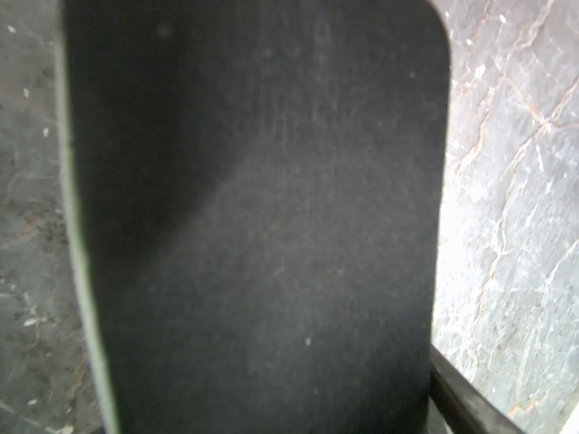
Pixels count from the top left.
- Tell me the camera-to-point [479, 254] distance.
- 124 mm
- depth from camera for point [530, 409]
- 147 mm
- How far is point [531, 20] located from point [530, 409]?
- 213 mm
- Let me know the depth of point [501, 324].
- 133 mm
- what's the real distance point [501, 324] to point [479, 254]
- 44 mm
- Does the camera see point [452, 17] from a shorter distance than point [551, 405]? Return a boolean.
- True
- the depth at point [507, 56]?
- 113 mm
